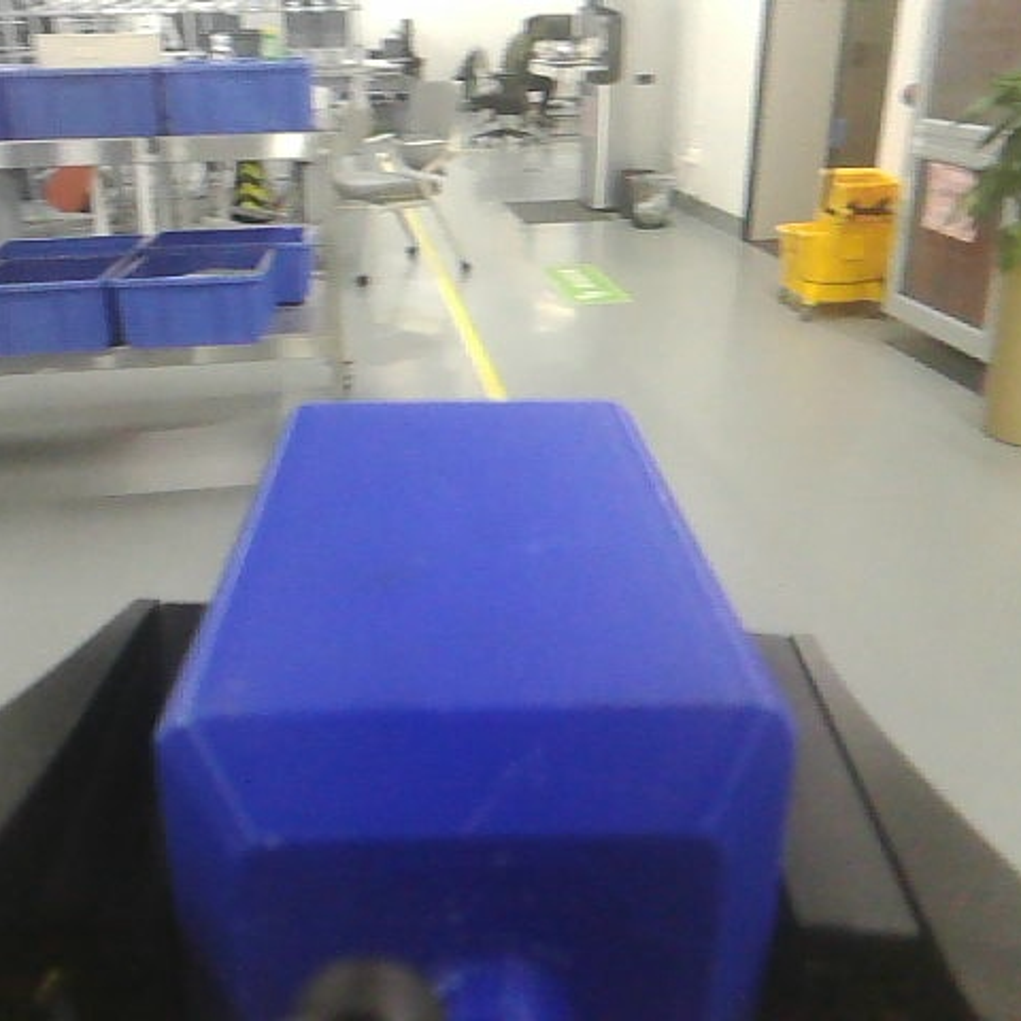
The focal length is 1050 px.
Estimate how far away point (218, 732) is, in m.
0.074
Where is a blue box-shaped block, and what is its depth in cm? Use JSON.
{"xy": [475, 724], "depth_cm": 7.5}
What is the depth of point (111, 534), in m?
2.454
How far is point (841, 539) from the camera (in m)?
2.434
